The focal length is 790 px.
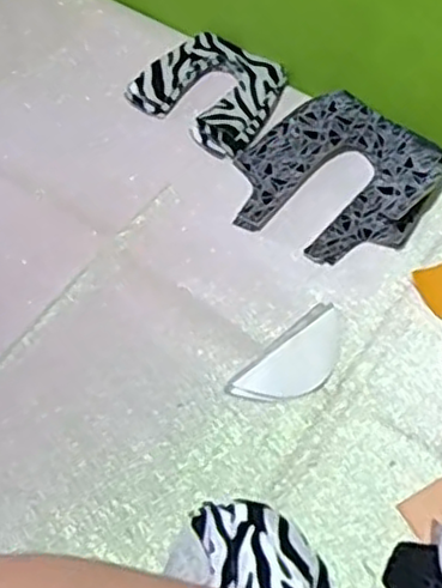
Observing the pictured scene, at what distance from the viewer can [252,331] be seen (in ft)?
2.380

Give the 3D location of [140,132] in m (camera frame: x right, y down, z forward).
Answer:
(-0.090, -0.180, 0.864)

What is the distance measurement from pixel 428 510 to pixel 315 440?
0.329 ft

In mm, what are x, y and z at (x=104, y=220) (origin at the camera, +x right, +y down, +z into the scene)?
(-118, -75, 801)

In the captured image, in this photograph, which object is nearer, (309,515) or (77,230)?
(309,515)

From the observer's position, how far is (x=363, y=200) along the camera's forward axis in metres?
0.772

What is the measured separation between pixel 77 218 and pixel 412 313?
1.128ft

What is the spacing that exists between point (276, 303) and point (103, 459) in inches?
7.88

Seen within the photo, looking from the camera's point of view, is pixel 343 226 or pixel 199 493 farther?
pixel 343 226

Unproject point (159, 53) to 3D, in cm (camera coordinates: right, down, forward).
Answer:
(-7.2, -28.0, 89.0)

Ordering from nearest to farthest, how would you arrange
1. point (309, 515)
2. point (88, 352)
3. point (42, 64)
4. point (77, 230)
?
point (309, 515)
point (88, 352)
point (77, 230)
point (42, 64)

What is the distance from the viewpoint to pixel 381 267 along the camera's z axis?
2.444ft

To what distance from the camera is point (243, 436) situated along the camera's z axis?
26.73 inches

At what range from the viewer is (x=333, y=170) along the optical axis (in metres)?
0.804

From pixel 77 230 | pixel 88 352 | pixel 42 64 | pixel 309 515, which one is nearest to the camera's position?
pixel 309 515

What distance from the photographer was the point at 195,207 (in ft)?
2.624

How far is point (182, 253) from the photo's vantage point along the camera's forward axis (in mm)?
774

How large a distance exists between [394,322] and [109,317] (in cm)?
26.0

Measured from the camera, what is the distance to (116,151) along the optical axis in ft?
2.789

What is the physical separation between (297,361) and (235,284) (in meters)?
0.097

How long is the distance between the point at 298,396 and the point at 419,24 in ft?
1.206

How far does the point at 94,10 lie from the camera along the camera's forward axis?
96.8 centimetres

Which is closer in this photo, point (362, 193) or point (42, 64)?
point (362, 193)
